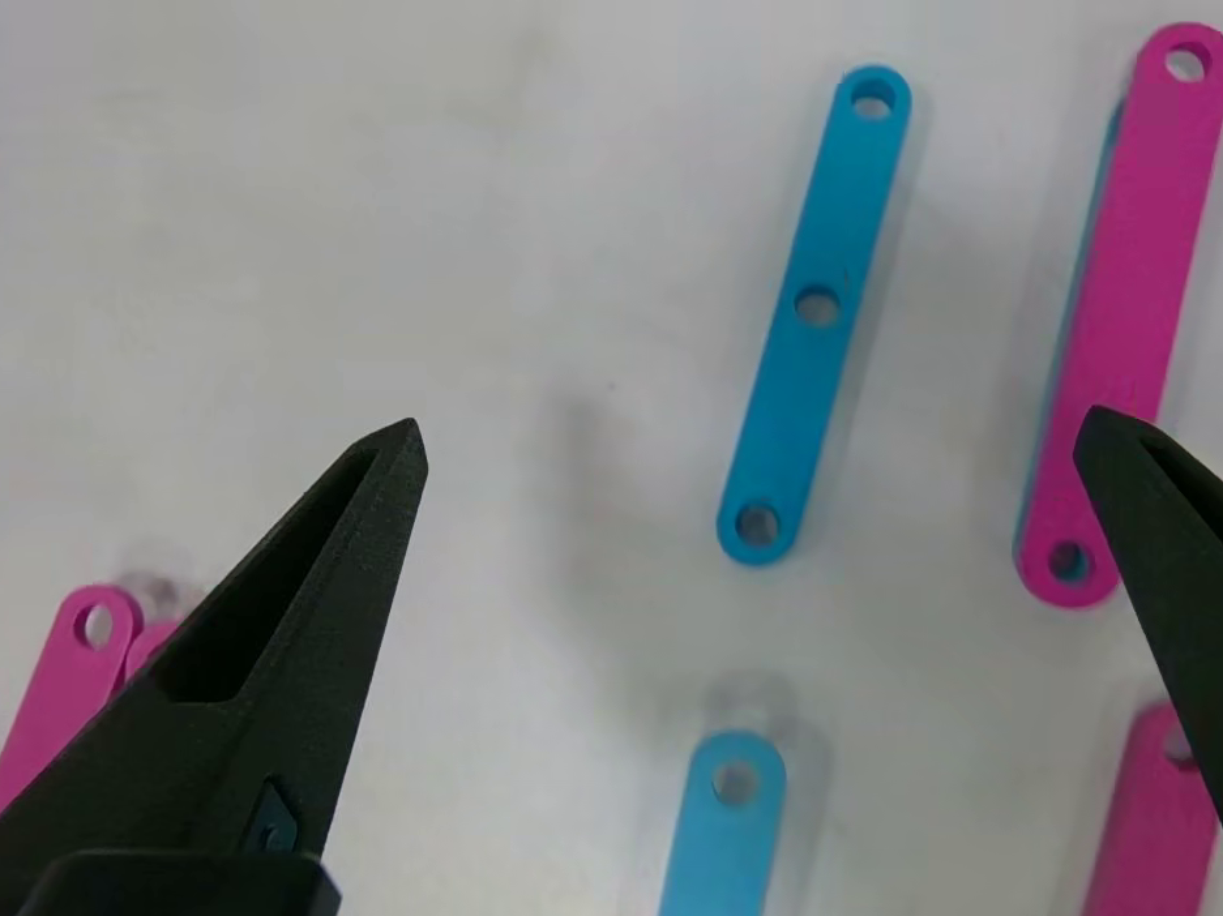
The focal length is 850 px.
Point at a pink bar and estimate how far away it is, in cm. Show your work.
Location: (1121, 330)
Endpoints: (1076, 303), (1177, 326)
Size in pixels = √((1177 − 1076)² + (326 − 303)²) = 104 px
Actual size ≈ 2.1 cm
Depth = focal length × actual size ÷ size in pixels = 850 × 2.1 ÷ 104 = 17.2 cm
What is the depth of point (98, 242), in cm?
21.5
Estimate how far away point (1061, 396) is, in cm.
17.4
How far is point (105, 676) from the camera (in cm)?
18.5
